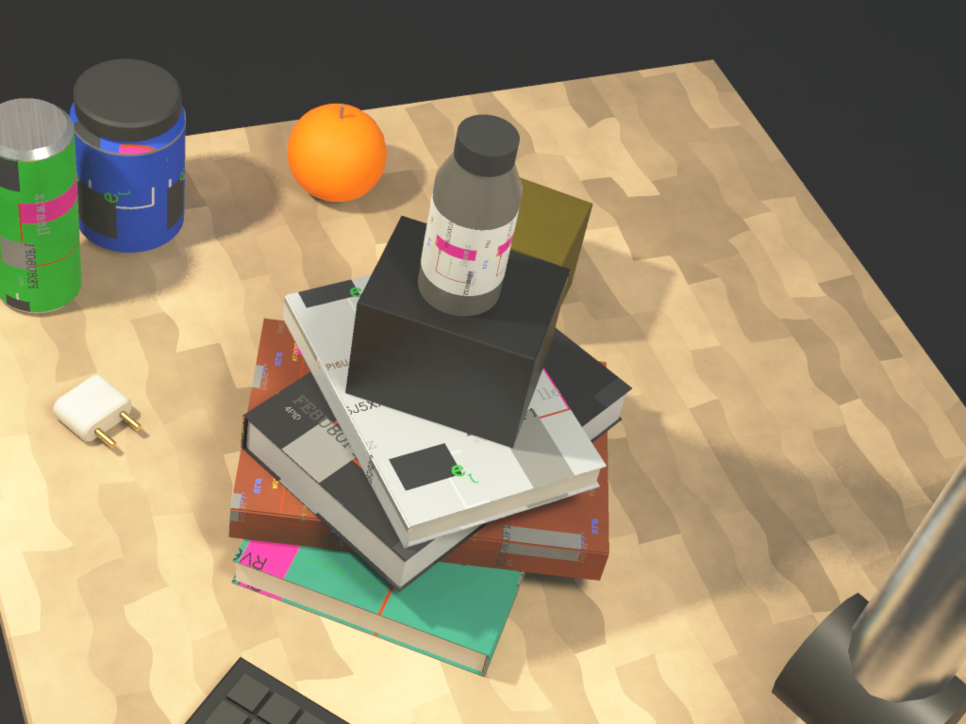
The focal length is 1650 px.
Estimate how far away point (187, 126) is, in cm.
228.8
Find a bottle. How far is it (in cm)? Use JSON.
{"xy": [472, 218], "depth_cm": 79.0}
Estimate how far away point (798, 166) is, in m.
2.43
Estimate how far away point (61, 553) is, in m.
0.91
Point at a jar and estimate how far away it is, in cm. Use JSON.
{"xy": [129, 155], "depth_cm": 99.9}
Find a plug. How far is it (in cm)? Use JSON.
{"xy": [94, 409], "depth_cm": 95.9}
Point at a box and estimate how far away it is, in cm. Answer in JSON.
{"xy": [450, 351], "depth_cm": 84.2}
